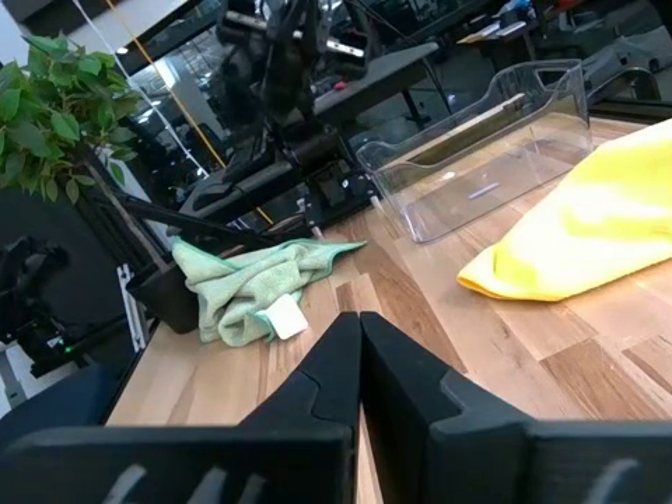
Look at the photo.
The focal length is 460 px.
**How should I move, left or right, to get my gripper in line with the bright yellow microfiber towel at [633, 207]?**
For the bright yellow microfiber towel, it's right.

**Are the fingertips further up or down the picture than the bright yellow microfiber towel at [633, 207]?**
The fingertips are further down in the picture.

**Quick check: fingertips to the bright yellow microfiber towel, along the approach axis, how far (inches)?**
About 11.8 inches, forward only.

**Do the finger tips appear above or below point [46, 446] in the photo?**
The finger tips appear above point [46, 446] in the photo.

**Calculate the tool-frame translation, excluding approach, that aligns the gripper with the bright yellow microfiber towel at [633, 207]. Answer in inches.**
Shift 10.6 inches to the right and 1.9 inches down.

